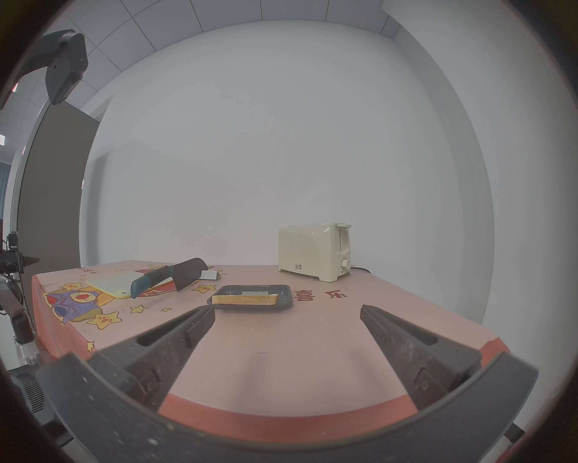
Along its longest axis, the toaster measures 22.9 centimeters.
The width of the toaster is 14.6 centimeters.
